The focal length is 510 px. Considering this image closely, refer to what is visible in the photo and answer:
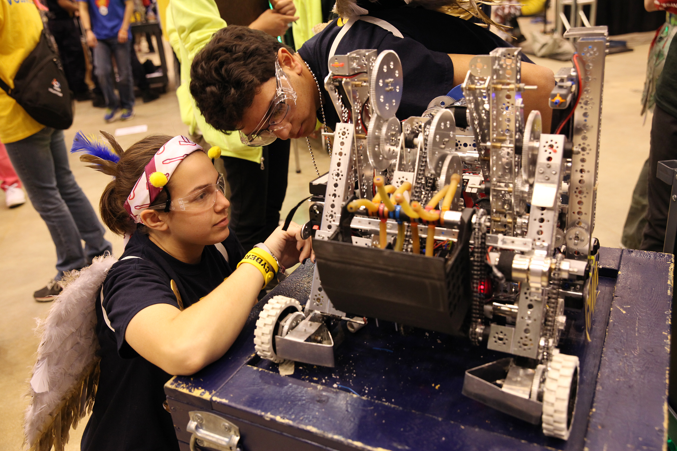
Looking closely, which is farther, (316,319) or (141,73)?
(141,73)

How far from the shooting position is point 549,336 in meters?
0.91

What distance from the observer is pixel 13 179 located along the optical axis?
13.5 ft

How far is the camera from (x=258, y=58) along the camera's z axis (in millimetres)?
1340

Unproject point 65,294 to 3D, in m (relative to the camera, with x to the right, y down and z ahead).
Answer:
(-0.64, 0.16, 1.20)

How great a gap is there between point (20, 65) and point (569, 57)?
5944mm

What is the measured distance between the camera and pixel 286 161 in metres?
2.27

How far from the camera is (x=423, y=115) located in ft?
3.77

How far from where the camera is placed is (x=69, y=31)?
580 cm

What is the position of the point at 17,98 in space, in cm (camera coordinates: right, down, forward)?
(-142, -56, 224)

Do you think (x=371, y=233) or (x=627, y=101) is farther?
(x=627, y=101)

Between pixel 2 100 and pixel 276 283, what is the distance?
1468 millimetres

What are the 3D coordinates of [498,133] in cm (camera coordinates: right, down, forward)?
(29, -16, 91)

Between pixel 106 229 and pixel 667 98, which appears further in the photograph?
pixel 106 229

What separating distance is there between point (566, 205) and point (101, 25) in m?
5.44

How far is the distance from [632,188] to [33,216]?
4352mm

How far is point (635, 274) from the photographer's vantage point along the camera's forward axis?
4.09 ft

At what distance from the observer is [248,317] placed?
1236mm

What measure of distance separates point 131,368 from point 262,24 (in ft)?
4.48

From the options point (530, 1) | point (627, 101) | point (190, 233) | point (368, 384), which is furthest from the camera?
point (627, 101)

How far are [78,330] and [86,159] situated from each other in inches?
17.0

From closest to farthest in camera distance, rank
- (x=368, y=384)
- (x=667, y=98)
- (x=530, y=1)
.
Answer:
1. (x=368, y=384)
2. (x=667, y=98)
3. (x=530, y=1)

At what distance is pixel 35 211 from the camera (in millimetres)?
4016
